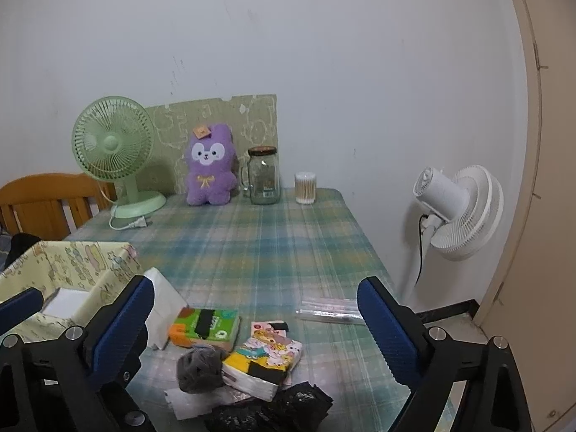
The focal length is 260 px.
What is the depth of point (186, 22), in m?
0.593
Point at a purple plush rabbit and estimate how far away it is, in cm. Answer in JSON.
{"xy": [209, 157], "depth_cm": 65.8}
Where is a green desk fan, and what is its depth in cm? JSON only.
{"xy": [111, 138], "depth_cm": 52.0}
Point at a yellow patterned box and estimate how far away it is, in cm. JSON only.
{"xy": [51, 270], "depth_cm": 31.8}
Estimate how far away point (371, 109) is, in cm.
66.2
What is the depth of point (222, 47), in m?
0.624
